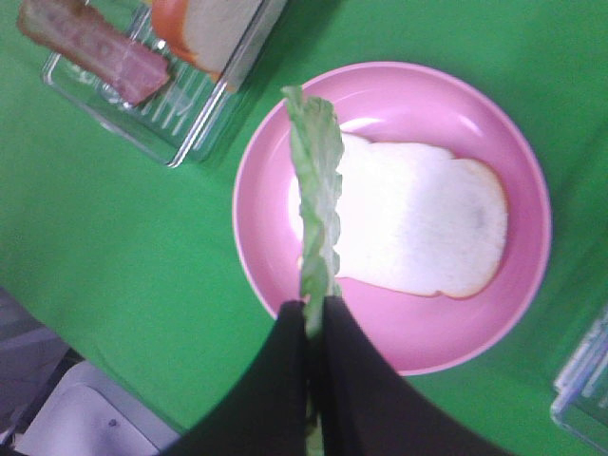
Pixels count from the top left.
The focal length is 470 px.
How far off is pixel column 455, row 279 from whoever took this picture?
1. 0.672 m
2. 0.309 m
2

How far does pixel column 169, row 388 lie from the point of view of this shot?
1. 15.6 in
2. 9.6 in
1

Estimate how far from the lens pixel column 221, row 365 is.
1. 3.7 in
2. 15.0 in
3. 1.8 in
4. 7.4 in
2

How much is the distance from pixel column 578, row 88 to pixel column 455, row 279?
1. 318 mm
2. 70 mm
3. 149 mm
3

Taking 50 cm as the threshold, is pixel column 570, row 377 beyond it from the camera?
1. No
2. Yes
1

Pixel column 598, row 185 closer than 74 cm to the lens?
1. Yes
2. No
1

